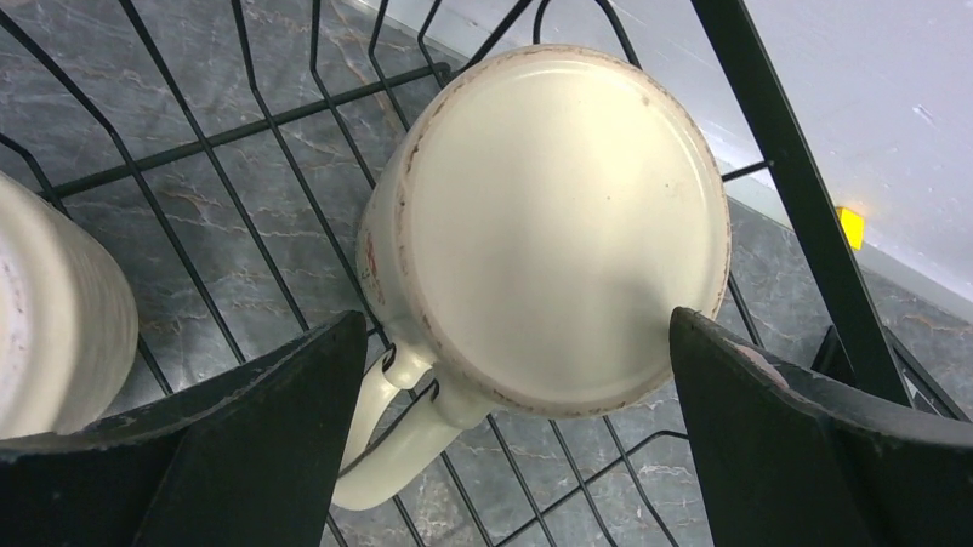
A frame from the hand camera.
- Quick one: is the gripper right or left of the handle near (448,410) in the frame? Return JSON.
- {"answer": "right"}
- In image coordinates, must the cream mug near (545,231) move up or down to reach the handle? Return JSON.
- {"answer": "down"}
